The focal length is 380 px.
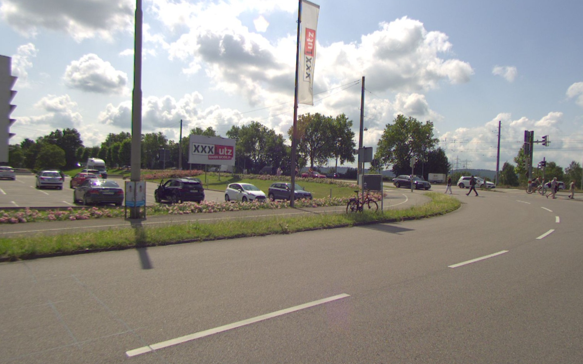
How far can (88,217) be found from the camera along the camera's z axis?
12877mm

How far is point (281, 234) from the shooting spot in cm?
1131

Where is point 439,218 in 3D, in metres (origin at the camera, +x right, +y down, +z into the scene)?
(6.52, 1.54, 16.85)

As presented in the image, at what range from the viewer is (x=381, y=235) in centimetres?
1139

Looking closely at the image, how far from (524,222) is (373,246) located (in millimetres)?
9418

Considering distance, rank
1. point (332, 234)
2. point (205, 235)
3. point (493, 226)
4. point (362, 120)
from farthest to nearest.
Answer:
point (362, 120) > point (493, 226) > point (332, 234) > point (205, 235)

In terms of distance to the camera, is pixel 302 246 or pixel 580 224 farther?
pixel 580 224

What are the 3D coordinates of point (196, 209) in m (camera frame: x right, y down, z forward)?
(-3.86, 1.09, 15.46)

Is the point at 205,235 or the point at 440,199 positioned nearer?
the point at 205,235

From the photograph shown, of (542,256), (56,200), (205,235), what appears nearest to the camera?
(542,256)

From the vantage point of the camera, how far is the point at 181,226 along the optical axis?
10689mm

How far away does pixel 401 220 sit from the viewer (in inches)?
619

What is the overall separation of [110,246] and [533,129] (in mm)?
43559

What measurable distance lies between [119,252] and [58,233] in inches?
76.0

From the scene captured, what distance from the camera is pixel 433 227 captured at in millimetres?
13613

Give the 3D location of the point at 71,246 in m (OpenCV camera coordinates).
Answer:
(-4.69, 1.33, 8.03)

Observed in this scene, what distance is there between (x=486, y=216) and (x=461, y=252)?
10.5 m

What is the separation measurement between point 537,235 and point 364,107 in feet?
107

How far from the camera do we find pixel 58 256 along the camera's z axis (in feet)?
24.9

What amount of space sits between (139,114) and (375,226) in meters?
9.15

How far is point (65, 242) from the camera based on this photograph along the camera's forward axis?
8.21 metres

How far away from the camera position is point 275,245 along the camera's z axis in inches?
367

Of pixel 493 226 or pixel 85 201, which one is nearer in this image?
pixel 493 226
